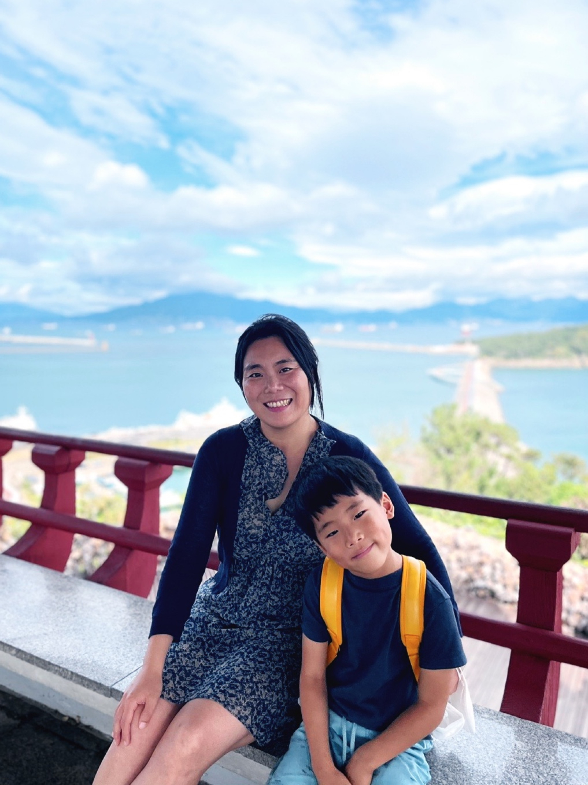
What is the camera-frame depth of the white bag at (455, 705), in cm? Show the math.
Opposite edges: (461, 669), (435, 739)
Real span across the line of sight ≈ 14.5 cm
Span in pixels = √((461 − 435)² + (739 − 669)²) = 75 px
Focal length ≈ 680 px
Distance from the camera = focal length × real span ÷ span in pixels = 680 × 14.5 ÷ 75 = 131.5 cm
